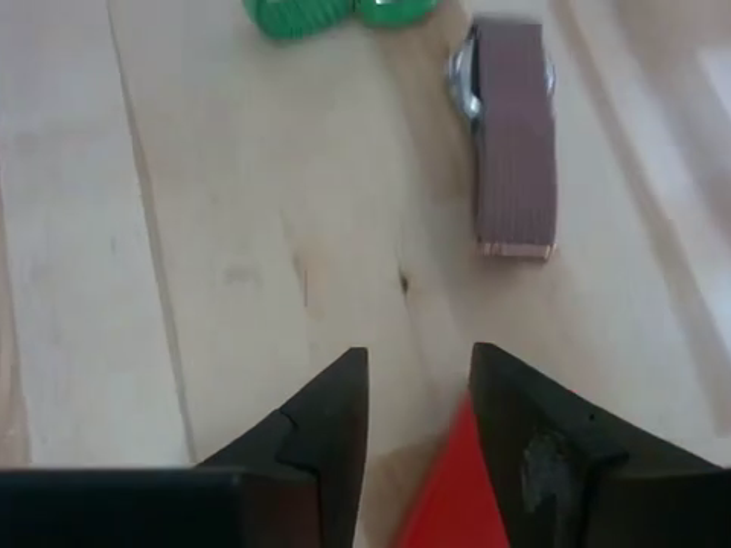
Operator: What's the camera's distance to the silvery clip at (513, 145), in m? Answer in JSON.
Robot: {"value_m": 0.15}
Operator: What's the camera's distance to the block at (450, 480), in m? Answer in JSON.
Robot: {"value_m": 0.14}
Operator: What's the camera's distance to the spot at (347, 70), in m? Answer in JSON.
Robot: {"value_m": 0.18}
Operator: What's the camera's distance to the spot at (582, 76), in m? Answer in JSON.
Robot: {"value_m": 0.19}
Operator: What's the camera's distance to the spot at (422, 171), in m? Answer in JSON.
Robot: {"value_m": 0.17}
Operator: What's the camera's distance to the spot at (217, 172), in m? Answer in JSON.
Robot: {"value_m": 0.17}
